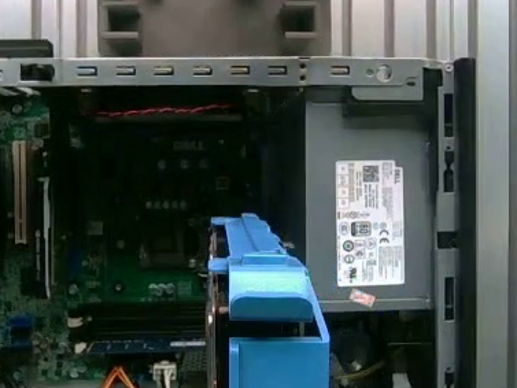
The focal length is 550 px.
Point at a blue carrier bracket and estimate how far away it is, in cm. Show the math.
Pixel: (280, 373)
Edge pixels: (229, 345), (328, 336)
Size in pixels = sqrt((328 - 229)^2 + (345 - 336)^2) = 99 px
Real size: about 2.0 cm
Depth = focal length * real size / size in pixels = 550 * 2.0 / 99 = 11.1 cm
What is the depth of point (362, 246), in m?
0.34
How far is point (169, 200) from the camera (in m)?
0.47
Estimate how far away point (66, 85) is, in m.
0.31
